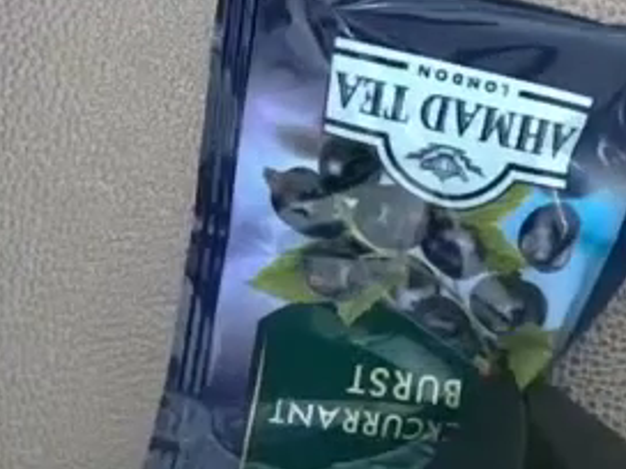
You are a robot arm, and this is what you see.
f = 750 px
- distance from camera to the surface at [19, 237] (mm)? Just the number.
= 111
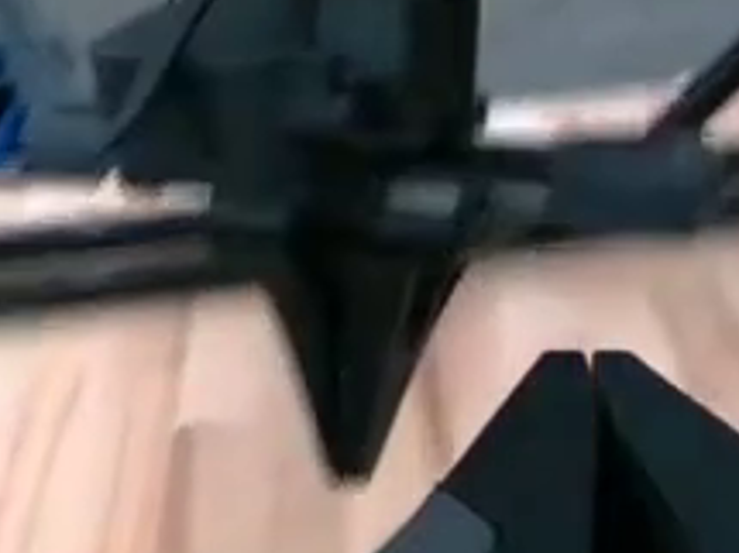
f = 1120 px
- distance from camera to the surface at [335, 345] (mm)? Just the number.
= 296
